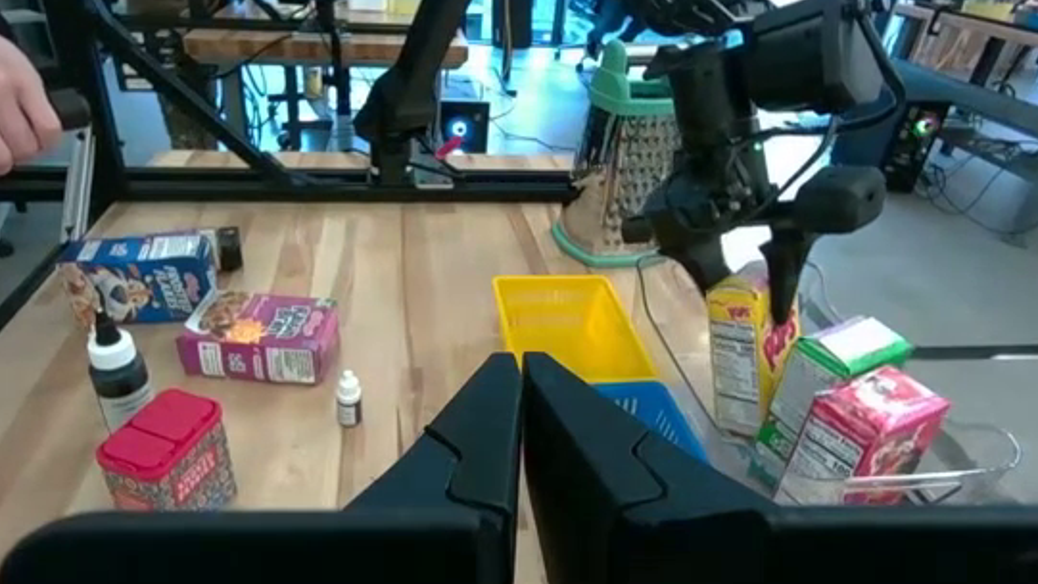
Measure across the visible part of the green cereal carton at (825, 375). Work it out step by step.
True span ≈ 12.1 cm
Endpoints: (754, 446), (880, 322)
Apparent span = √((880 - 754)² + (446 - 322)²) = 177 px
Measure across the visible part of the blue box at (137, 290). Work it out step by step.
True span ≈ 7.9 cm
Endpoints: (134, 238), (140, 322)
Apparent span = √((140 - 134)² + (322 - 238)²) = 84 px
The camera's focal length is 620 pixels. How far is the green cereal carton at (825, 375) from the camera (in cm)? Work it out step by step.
Depth = focal length × true span / apparent span = 620 × 12.1 / 177 = 42.4 cm
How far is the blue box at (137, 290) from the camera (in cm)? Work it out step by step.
Depth = focal length × true span / apparent span = 620 × 7.9 / 84 = 58.3 cm
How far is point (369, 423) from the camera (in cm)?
50.0
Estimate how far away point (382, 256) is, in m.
0.73
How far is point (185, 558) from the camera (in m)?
0.03
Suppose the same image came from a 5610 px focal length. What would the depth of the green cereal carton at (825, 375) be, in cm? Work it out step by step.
Depth = focal length × true span / apparent span = 5610 × 12.1 / 177 = 383.5 cm
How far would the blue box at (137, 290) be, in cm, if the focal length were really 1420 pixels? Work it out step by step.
Depth = focal length × true span / apparent span = 1420 × 7.9 / 84 = 133.5 cm
